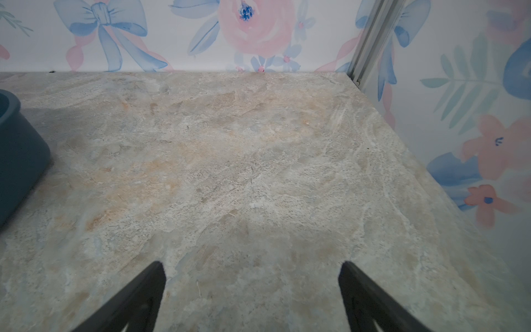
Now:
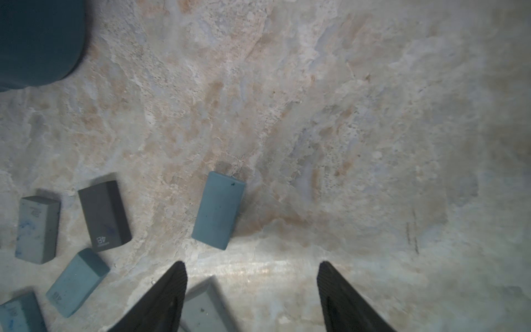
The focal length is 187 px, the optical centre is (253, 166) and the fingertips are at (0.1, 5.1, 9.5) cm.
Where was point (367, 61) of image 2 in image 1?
[211, 282]
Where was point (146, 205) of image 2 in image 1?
out of view
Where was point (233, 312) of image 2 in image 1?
out of view
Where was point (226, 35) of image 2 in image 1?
[111, 250]
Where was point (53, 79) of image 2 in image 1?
out of view
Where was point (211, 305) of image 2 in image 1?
out of view
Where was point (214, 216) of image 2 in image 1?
out of view
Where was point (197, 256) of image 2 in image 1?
out of view
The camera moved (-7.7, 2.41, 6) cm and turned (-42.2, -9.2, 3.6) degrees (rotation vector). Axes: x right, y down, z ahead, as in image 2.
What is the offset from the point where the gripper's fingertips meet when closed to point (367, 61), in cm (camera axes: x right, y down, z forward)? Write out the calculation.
Match in image 1: (211, 282)
Lens distortion: small
With the camera's turn undone = (211, 282) rotated by (42.2, 9.2, -3.6) degrees = (249, 132)
Disparity in x = 249 - 367 = -118 px
Pixels from centre = 249 - 253 = -4 px
Depth = (focal length · move right - pixels from centre · move ahead) / disparity = (187 · (-7.7) - (-4) · 6) / (-118) = (-1439.9 - (-24)) / (-118) = -1415.9 / (-118) = 12.0 cm
Right of the camera ≈ 7.3 cm
Down from the camera ≈ -6.3 cm
From the fingertips = (right, down, depth) - fingertips = (7.3, -6.3, 12.0) - (0.1, 5.1, 9.5) = (7.2, -11.4, 2.5) cm
Between the fingers? no
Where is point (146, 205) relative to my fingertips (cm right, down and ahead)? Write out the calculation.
Match in image 1: out of view, so can't triangulate
Depth by eye ≈ 13.9 cm
Right of the camera = (x - centre x) · depth / focal length = (146 - 253) · 13.9 / 187 = -8.0 cm
Down from the camera = (y - centre y) · depth / focal length = (205 - 166) · 13.9 / 187 = 2.9 cm
From the fingertips = (right, down, depth) - fingertips = (-8.0, 2.9, 13.9) - (0.1, 5.1, 9.5) = (-8.1, -2.2, 4.4) cm
Between the fingers? no
